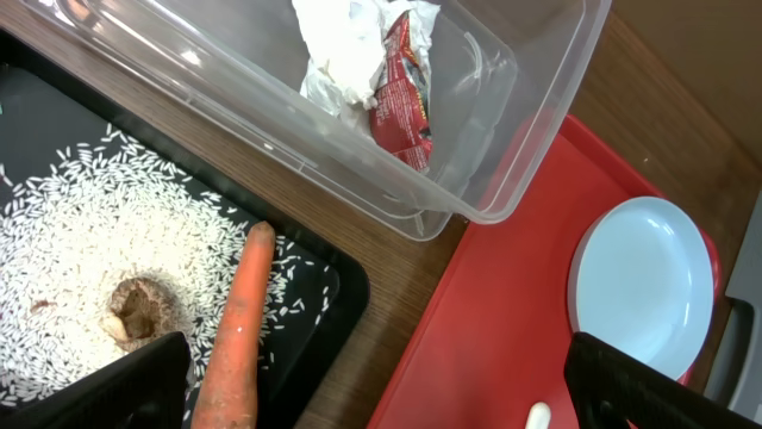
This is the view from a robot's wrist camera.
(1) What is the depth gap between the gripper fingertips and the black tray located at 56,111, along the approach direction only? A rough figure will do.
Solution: 162 millimetres
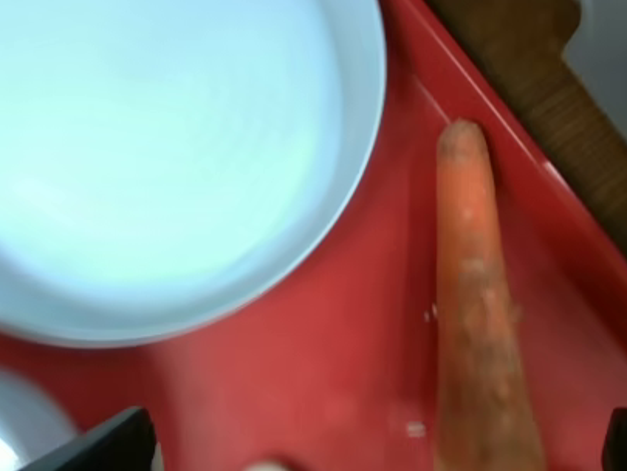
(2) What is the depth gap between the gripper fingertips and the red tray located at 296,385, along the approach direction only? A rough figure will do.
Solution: 74 millimetres
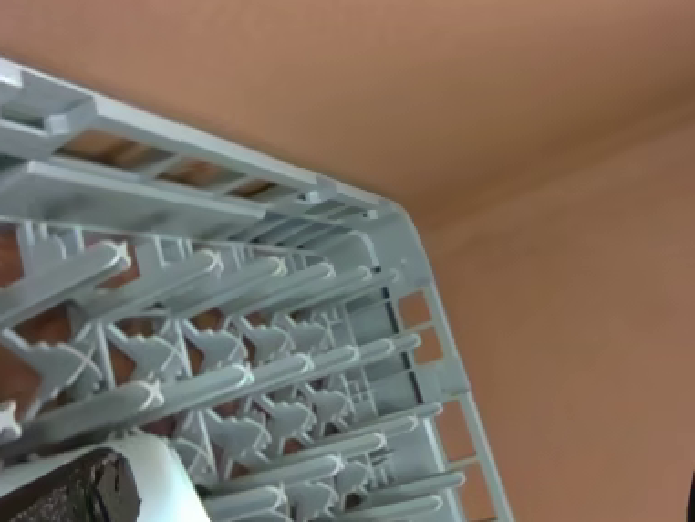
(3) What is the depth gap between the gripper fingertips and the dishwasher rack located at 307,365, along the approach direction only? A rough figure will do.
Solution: 179 millimetres
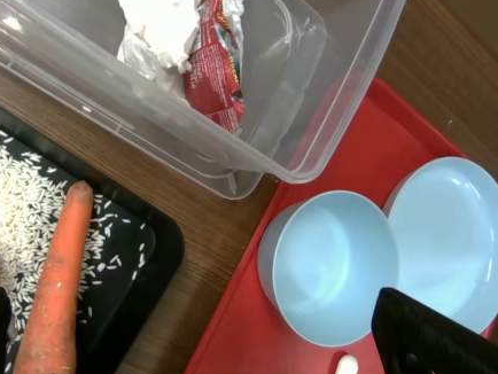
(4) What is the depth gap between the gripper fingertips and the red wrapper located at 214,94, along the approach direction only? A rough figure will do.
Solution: 179 millimetres
